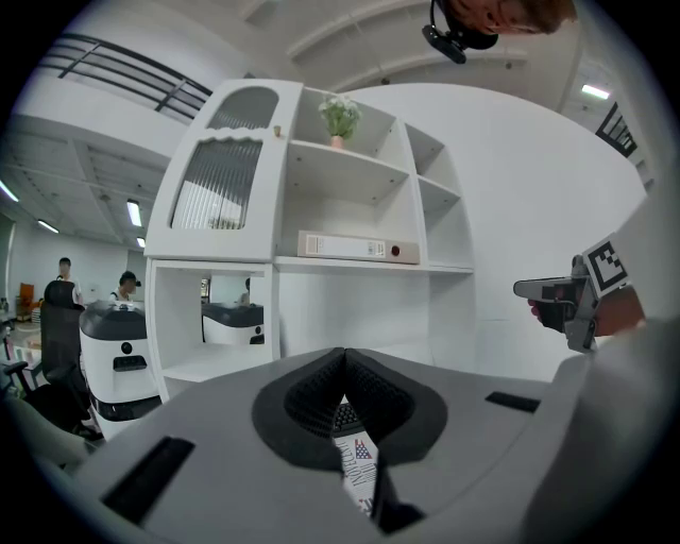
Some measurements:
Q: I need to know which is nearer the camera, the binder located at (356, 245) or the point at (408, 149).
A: It's the binder located at (356, 245).
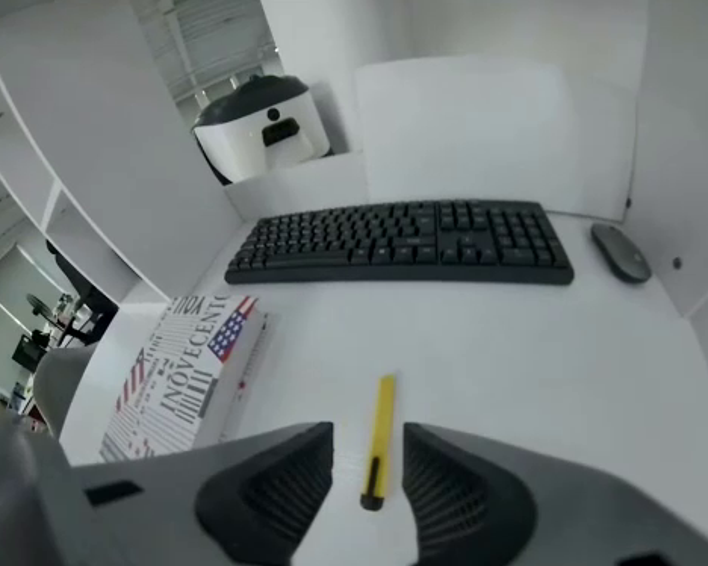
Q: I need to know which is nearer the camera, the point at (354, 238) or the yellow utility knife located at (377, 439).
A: It's the yellow utility knife located at (377, 439).
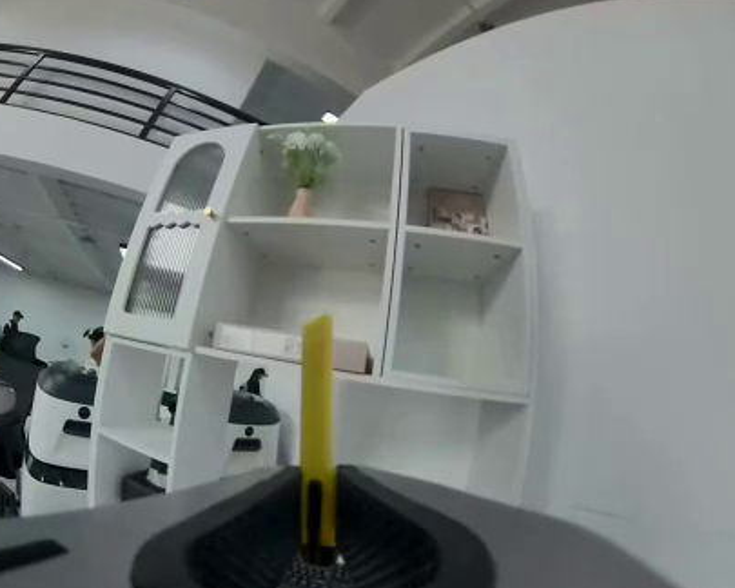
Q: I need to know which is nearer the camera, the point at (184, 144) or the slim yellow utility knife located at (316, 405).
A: It's the slim yellow utility knife located at (316, 405).
